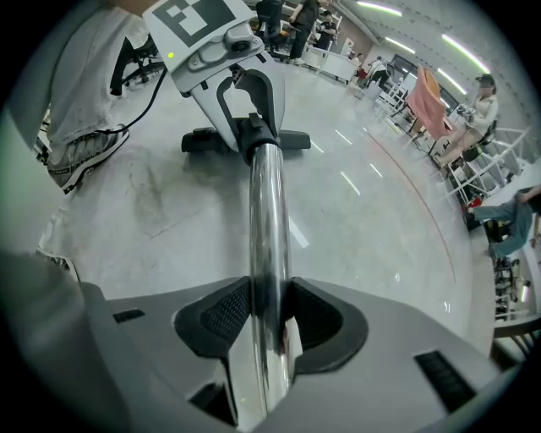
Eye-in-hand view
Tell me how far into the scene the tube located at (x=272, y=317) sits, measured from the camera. approximately 8.9cm
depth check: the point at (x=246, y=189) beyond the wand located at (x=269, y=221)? yes
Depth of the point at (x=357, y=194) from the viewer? approximately 26.2cm
